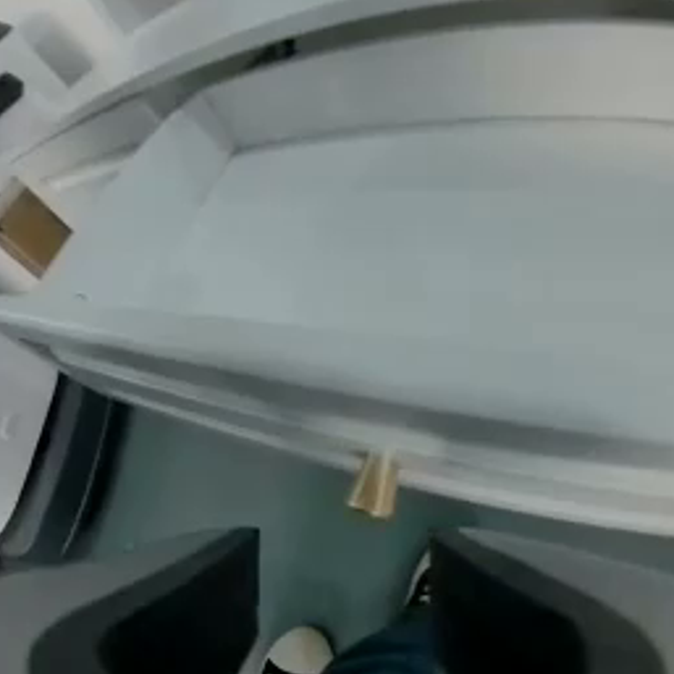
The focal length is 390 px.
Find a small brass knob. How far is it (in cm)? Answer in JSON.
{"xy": [373, 481], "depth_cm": 15.2}
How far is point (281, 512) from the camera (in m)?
0.847
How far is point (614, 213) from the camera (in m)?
0.225
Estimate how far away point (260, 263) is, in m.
0.317
